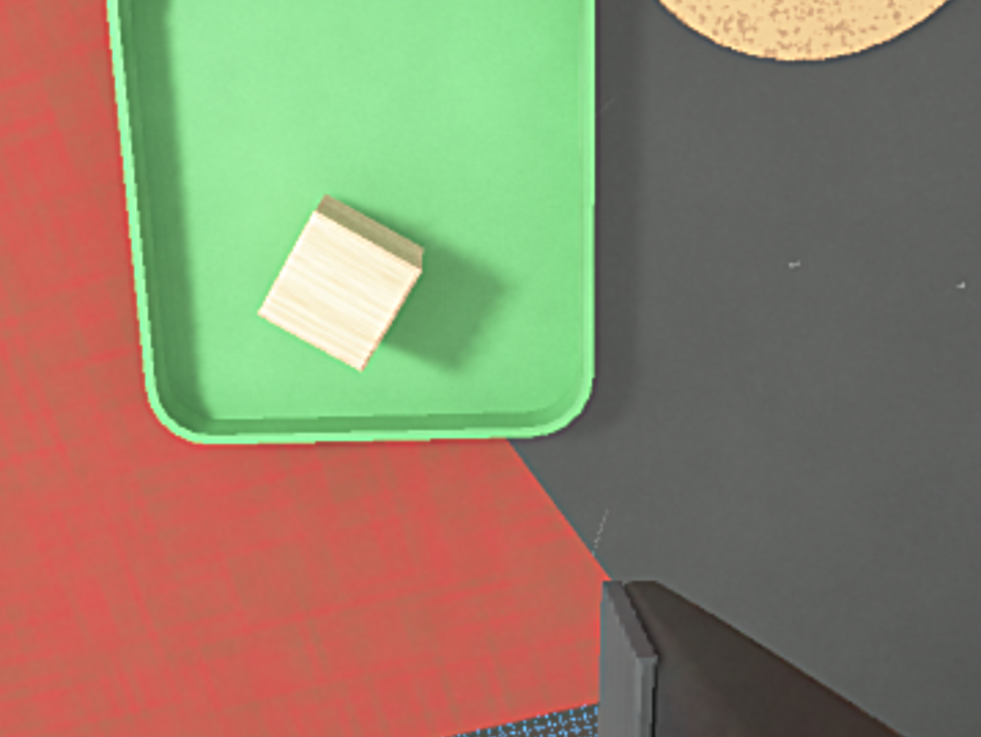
The horizontal offset in the image from the tool tip to the block seen at (343, 283) is 0.004 m to the right.
The horizontal offset in the image from the tool tip to the tray seen at (385, 124) is 0.015 m to the right.
The horizontal offset in the image from the tool tip to point (669, 431) is 0.099 m to the right.
The tray seen at (385, 124) lies ahead of the gripper tips, along the gripper axis, by 0.229 m.
